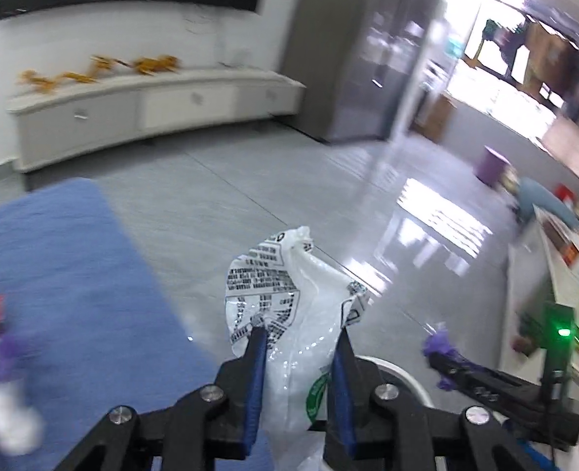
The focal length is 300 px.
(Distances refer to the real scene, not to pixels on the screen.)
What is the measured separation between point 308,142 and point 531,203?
171.9 centimetres

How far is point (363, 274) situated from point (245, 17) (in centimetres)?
175.3

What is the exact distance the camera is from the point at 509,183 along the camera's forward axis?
2.920 m

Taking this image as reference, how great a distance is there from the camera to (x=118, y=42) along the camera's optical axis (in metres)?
1.139

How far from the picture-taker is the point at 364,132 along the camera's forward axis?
2.424 m

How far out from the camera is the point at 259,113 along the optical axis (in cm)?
188.1

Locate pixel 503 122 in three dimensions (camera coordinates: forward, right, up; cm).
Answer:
(300.3, 271.9, 151.0)

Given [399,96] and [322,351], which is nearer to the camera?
[322,351]

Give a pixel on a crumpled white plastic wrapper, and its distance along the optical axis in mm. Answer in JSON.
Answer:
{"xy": [289, 298], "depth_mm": 129}

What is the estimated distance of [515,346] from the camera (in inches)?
30.34

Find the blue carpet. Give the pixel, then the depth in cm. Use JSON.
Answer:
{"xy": [56, 279], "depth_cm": 23.5}

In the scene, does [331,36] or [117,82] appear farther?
[331,36]

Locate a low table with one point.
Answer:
[570, 279]

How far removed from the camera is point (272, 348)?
114 mm

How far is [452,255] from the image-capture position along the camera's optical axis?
1.420m

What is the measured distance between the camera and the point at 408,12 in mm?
1771

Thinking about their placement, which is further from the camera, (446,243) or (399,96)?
(399,96)

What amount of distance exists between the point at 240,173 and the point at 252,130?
70.4 centimetres

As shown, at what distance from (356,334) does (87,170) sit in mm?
1391

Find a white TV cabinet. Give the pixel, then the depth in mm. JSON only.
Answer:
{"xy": [145, 105], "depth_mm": 1263}

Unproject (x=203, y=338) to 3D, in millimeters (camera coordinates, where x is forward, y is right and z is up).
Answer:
(748, -229, -268)
